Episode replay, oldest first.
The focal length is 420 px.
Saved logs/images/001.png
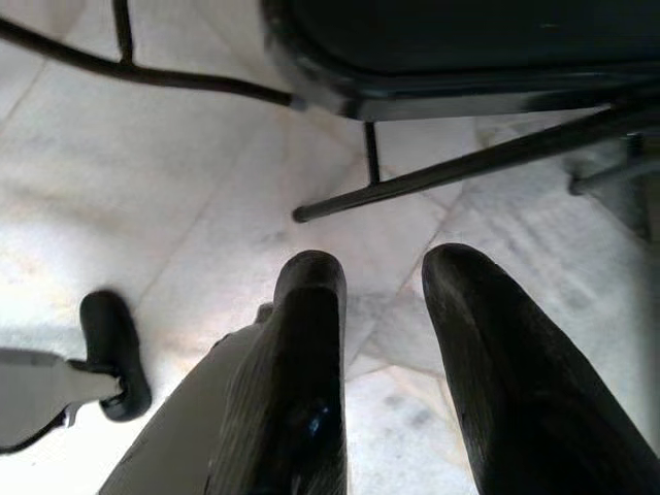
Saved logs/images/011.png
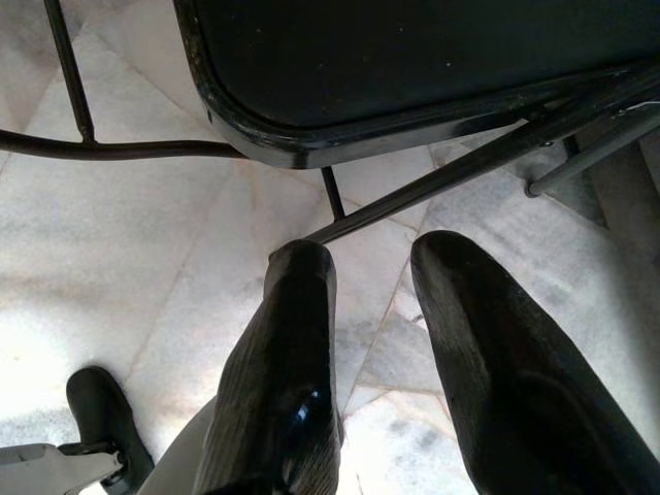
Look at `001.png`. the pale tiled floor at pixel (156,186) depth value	622 millimetres
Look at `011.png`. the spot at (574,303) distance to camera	711 millimetres
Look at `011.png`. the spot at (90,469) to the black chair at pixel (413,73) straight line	633 millimetres
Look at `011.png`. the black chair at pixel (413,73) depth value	213 millimetres
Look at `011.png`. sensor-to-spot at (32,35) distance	679 millimetres
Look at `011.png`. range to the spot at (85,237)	632 millimetres
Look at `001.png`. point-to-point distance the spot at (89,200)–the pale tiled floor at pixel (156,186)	102 millimetres
